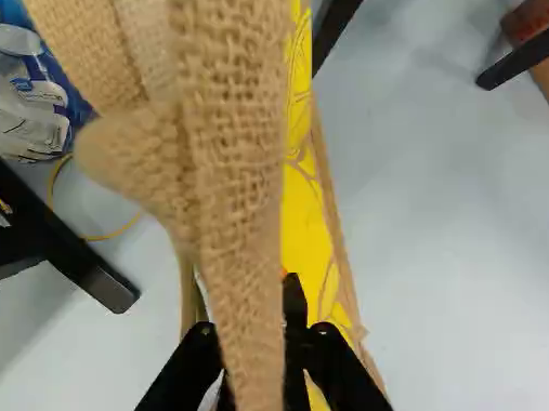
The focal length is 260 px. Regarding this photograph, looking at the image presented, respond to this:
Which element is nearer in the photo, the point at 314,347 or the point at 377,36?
the point at 314,347

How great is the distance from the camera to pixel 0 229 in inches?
16.94

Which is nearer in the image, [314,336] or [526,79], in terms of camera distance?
[314,336]

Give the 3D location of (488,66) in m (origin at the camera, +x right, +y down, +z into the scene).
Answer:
(0.508, -0.329, 0.659)

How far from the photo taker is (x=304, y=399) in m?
0.092

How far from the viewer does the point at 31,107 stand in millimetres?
413

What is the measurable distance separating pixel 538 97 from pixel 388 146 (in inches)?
15.86

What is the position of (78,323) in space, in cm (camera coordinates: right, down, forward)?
(-47.3, 28.6, 58.2)

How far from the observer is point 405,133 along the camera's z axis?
0.644 metres

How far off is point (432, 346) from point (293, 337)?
2.441ft

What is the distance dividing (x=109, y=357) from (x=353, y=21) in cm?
97.8

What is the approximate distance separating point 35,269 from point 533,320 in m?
1.268

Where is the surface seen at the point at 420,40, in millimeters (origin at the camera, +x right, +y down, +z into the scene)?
(335, -379, 640)

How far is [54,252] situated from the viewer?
516mm

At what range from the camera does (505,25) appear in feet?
2.125

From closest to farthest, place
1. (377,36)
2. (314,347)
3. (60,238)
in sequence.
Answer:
(314,347) < (60,238) < (377,36)

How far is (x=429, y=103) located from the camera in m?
0.647

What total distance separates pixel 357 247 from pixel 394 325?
0.227 metres

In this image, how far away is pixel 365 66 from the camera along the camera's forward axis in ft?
2.065

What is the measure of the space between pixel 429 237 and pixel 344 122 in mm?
350

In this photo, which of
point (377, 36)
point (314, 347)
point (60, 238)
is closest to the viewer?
point (314, 347)

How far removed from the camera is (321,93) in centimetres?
62.4

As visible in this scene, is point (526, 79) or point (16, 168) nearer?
point (16, 168)
